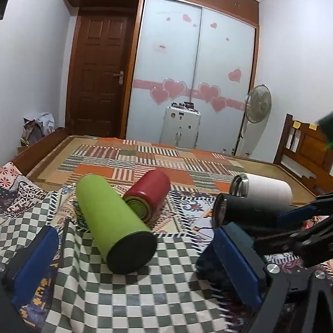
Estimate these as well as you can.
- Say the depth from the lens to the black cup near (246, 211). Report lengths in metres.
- 0.286 m.
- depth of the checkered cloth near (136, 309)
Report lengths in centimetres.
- 15.5 cm.
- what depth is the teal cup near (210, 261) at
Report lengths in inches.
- 7.9 in.
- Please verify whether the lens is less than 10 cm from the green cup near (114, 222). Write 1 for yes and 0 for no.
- 0
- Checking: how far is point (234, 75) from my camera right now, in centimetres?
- 211.4 cm.
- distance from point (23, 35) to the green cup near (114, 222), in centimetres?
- 189.3 cm.
